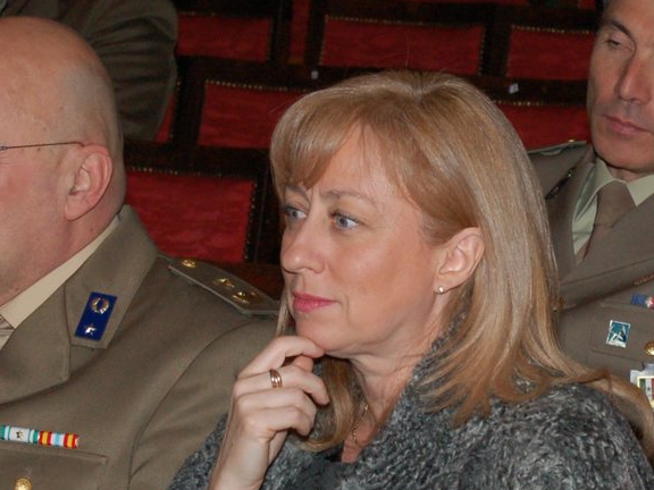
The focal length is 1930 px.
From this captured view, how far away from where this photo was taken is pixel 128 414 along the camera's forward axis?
2234mm

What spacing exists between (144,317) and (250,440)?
596 millimetres

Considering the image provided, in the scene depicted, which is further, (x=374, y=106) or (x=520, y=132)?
(x=520, y=132)

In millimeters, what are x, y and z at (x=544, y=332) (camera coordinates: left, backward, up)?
(-206, -1822, -84)

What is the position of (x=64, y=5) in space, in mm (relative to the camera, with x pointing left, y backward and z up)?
(661, -4922, 605)

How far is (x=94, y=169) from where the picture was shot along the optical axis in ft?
7.81

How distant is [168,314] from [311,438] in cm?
44

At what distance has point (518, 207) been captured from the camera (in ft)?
6.05

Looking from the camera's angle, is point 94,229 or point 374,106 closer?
point 374,106

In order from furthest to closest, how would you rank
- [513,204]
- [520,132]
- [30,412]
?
[520,132], [30,412], [513,204]

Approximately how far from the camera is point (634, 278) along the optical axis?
9.01ft

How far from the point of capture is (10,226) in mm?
2336

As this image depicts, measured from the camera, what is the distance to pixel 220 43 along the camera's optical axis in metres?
5.21

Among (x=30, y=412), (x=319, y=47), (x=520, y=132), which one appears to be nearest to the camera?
(x=30, y=412)

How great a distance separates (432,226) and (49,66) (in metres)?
0.73

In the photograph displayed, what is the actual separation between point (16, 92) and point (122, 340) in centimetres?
33

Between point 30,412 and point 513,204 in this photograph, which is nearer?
point 513,204

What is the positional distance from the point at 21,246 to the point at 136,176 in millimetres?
1149

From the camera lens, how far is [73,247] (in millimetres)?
2386

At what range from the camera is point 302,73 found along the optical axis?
4.04 meters

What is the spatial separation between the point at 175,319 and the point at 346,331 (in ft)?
1.72

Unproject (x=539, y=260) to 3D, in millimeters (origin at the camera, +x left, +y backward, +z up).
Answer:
(-204, -1844, -15)

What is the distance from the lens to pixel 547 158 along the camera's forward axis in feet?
9.98
